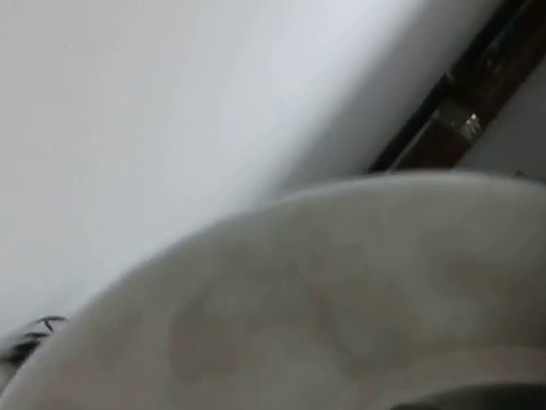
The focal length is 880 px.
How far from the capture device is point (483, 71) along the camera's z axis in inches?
57.05

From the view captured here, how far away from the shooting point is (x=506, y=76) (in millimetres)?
1435

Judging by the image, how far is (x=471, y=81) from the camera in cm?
145.7

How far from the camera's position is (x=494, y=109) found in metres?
1.444

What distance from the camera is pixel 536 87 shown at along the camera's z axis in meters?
1.439

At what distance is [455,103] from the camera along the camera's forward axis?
4.807 ft

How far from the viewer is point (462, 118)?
1.460 meters

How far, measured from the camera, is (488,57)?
1447 mm

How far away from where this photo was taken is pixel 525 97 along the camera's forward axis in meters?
1.443
